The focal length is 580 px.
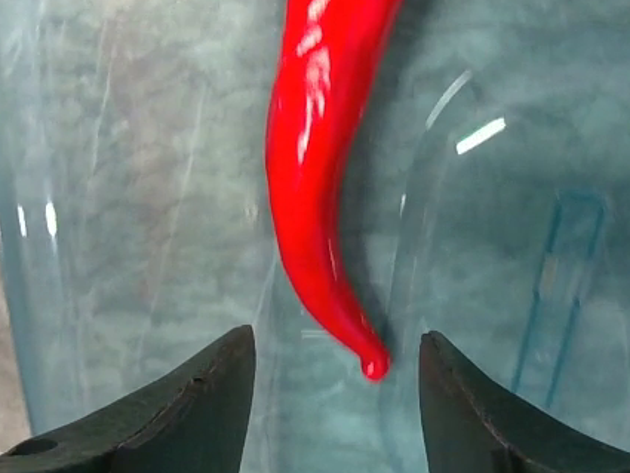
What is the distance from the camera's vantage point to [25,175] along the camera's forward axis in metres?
0.222

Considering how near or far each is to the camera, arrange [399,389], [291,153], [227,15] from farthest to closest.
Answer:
[399,389]
[227,15]
[291,153]

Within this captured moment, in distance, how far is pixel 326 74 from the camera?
145 mm

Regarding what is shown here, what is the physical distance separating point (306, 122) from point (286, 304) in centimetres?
7.9

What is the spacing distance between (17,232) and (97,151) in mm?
54

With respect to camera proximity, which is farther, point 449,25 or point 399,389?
point 399,389

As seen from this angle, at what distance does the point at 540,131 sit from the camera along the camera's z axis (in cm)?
16.3

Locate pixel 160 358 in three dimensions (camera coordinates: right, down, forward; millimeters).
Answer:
(-62, 49, 235)

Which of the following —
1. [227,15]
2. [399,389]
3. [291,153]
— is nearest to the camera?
[291,153]

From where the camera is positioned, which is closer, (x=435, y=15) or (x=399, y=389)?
(x=435, y=15)

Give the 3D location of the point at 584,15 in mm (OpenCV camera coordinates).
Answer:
(71, -58, 150)

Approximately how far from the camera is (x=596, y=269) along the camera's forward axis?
17.2 centimetres

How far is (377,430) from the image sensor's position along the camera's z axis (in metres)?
0.217

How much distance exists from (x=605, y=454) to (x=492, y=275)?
0.116 meters

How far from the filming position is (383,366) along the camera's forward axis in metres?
0.195

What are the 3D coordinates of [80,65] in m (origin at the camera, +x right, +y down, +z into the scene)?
(-0.077, -0.056, 0.199)

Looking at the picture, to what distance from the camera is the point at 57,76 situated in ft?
0.666

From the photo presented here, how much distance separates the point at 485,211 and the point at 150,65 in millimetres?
115

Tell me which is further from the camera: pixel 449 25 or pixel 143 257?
pixel 143 257

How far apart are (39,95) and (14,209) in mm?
48

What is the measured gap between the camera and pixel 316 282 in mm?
177

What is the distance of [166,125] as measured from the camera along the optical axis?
198mm

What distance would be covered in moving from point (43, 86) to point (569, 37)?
168 mm
